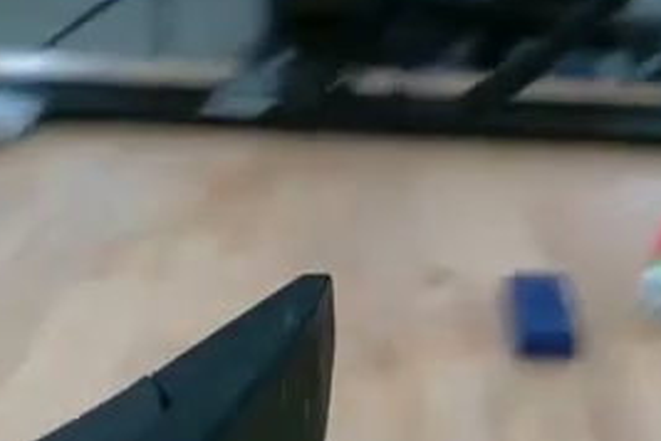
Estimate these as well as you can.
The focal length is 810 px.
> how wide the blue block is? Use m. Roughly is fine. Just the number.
0.04
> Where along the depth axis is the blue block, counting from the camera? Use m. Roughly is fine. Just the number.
0.43
